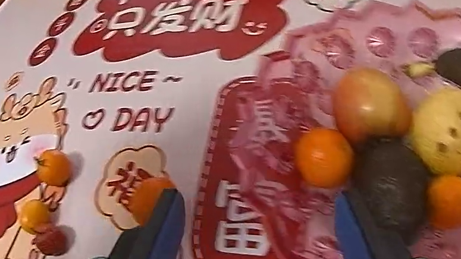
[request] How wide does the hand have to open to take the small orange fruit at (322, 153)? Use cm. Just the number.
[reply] 4.2
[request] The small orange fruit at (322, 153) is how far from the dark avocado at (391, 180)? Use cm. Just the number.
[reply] 5.3
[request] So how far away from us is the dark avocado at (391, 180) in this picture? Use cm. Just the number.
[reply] 23.2
